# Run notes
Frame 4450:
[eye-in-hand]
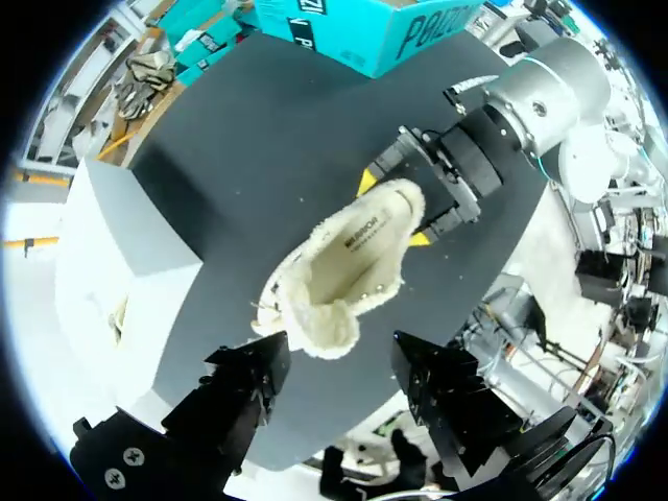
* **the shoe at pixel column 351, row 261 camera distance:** 28 cm
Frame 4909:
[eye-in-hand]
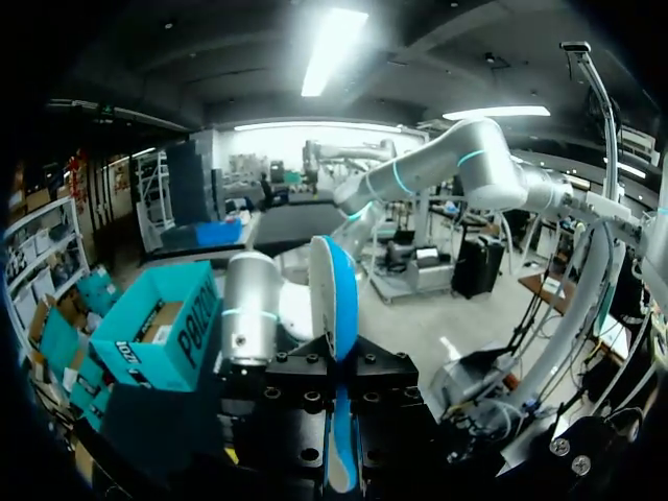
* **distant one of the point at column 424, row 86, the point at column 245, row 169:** the point at column 245, row 169
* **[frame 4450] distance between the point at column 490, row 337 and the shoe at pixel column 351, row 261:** 93 cm
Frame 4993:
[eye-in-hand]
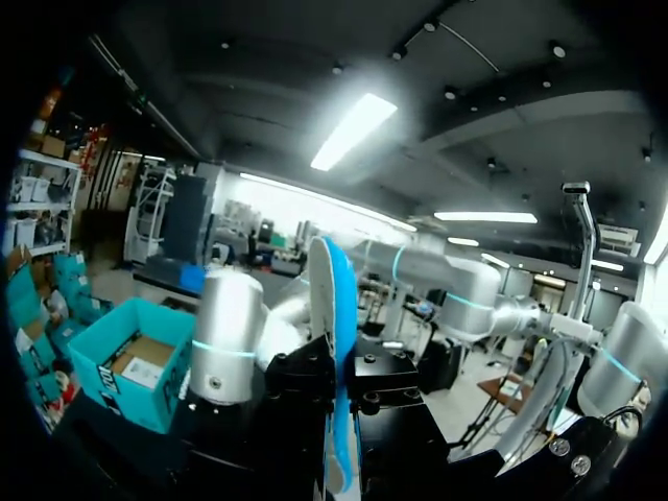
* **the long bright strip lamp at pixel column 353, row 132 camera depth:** 186 cm
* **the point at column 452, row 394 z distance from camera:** 187 cm
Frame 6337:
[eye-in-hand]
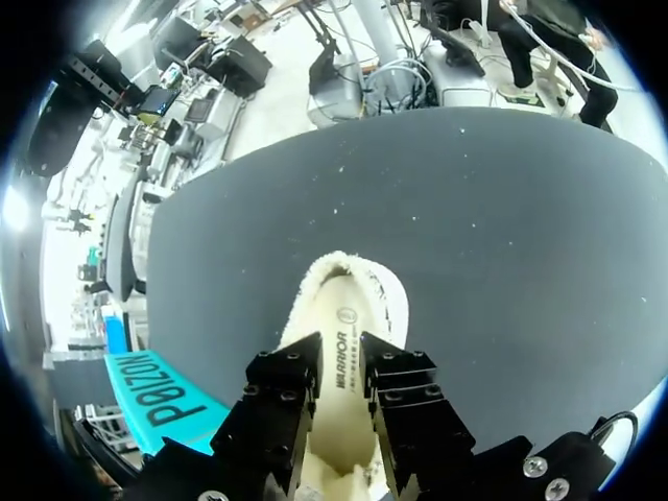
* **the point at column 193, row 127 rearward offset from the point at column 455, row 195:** 115 cm
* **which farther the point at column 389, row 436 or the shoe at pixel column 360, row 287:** the shoe at pixel column 360, row 287
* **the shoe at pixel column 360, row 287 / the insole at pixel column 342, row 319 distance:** 3 cm
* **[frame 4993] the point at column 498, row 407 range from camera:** 142 cm
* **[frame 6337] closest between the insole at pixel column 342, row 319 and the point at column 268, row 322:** the insole at pixel column 342, row 319
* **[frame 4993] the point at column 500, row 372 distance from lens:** 250 cm
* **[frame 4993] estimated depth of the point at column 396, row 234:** 534 cm
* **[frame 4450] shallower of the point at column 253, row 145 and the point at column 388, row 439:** the point at column 253, row 145
